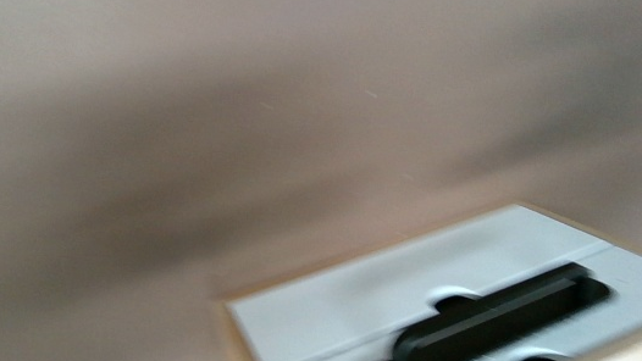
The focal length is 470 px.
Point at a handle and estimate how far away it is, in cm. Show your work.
Location: (494, 317)
Edges: (472, 301), (495, 351)
Size in pixels = sqrt((495 - 472)^2 + (351 - 301)^2) = 55 px
Real size ≈ 3.7 cm
Distance = focal length * real size / size in pixels = 470 * 3.7 / 55 = 31.6 cm
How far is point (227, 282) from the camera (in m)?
0.431
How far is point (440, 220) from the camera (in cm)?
49.4
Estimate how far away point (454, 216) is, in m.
0.499
